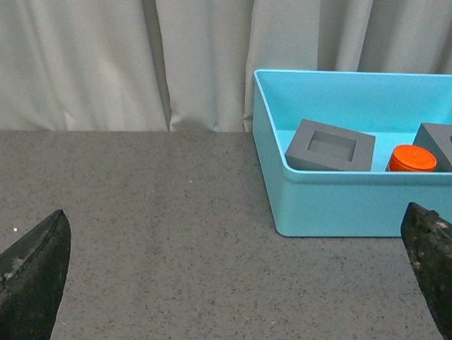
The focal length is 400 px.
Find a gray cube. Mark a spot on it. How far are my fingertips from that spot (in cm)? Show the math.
Where the fingertips would meet: at (233, 218), depth ≈ 10.2 cm
Gray cube: at (321, 146), depth ≈ 47.1 cm
Ahead = object depth − fingertip depth = 47.1 − 10.2 = 36.9 cm
Right of the fingertips ≈ 14.1 cm
Down from the fingertips ≈ -1.9 cm
Total distance = √(ahead² + right² + down²) = √(36.9² + 14.1² + (-1.9)²) = 39.5 cm
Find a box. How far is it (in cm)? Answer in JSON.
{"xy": [396, 115], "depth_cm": 62.5}
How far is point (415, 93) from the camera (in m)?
0.605
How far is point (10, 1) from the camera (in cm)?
51.9
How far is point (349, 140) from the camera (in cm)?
47.0
